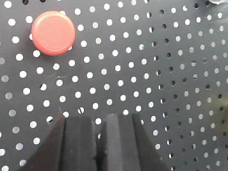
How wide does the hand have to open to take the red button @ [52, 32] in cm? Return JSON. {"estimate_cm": 4.0}
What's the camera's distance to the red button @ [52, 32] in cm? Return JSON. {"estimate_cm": 27.9}
